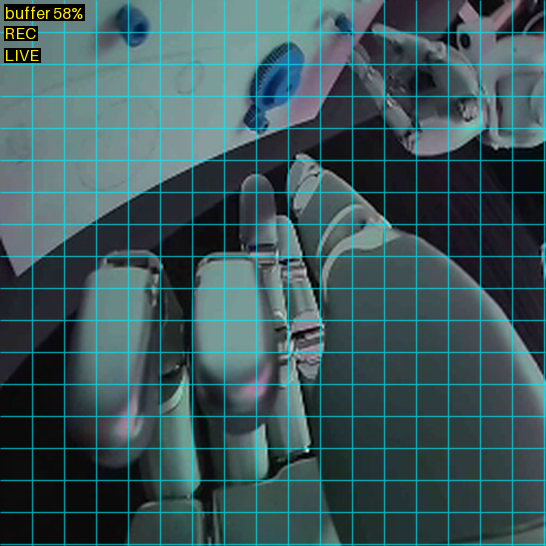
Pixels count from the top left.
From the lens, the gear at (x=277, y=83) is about 9.9 inches away.
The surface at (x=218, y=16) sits 6.7 inches from the camera.
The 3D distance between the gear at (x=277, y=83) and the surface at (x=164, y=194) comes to 5.3 inches.
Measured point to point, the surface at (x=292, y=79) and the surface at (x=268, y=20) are 2.4 inches apart.
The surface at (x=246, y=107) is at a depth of 10.8 inches.
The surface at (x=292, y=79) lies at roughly 10.2 inches from the camera.
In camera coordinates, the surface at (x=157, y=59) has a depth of 6.4 inches.
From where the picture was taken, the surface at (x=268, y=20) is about 8.0 inches away.
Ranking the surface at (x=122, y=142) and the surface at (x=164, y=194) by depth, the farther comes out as the surface at (x=164, y=194).
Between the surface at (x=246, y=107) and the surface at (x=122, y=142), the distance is 5.1 inches.
